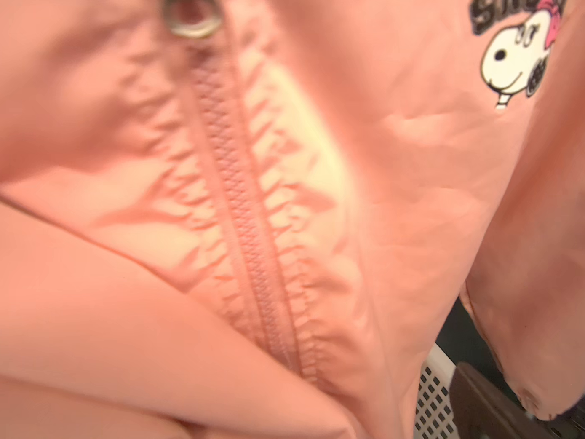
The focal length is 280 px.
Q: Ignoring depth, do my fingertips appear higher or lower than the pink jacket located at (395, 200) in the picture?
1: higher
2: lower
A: 2
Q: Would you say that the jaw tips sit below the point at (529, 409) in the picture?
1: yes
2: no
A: 2
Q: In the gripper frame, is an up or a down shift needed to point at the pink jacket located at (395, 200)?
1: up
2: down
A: 1
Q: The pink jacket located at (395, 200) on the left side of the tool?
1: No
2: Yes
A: 1
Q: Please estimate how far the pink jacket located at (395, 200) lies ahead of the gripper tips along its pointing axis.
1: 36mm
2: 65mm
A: 2
